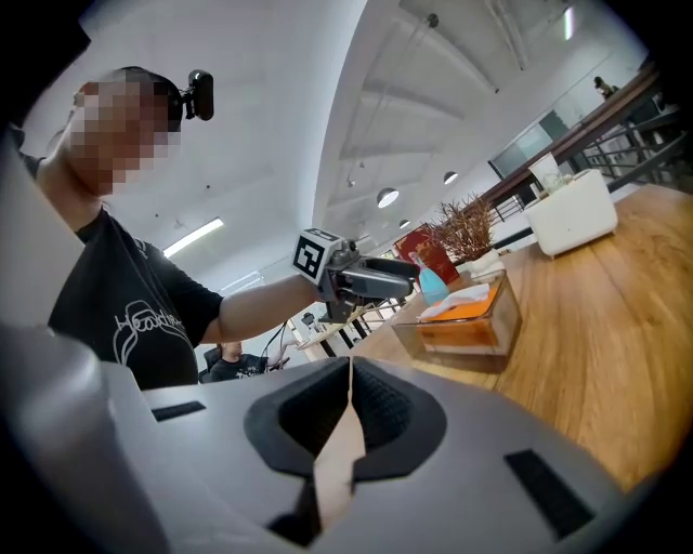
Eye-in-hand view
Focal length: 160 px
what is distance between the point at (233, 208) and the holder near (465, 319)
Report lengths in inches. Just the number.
152.2
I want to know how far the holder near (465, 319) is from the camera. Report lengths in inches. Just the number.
7.7
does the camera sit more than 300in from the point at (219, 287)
No
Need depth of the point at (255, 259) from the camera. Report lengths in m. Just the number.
3.431
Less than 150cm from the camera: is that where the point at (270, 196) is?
No
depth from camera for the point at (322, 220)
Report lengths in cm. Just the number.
256.1
